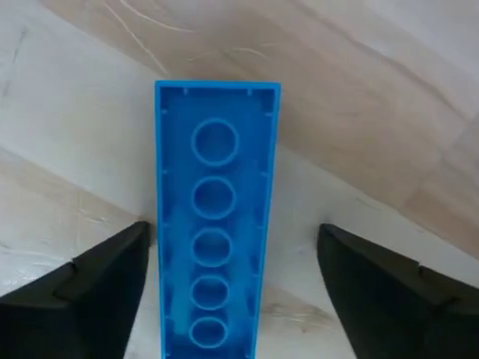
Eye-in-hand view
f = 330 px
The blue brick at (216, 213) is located 0.03 meters from the end effector's fingertips.
